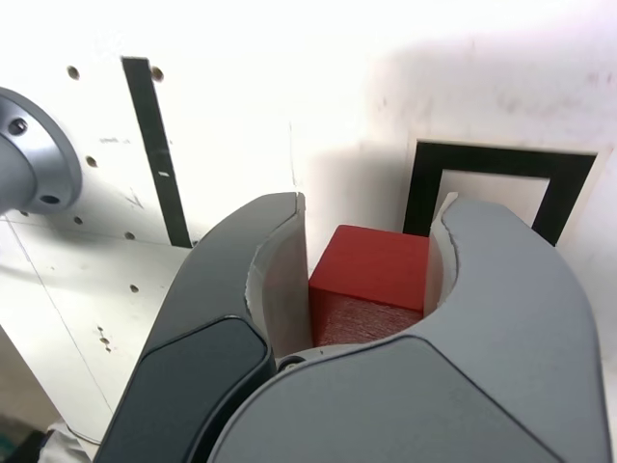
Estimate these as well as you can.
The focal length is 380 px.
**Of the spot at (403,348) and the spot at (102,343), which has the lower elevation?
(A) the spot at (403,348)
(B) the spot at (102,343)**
(B) the spot at (102,343)

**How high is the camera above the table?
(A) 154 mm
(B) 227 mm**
(B) 227 mm

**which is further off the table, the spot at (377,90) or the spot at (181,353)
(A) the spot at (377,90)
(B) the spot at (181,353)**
(B) the spot at (181,353)

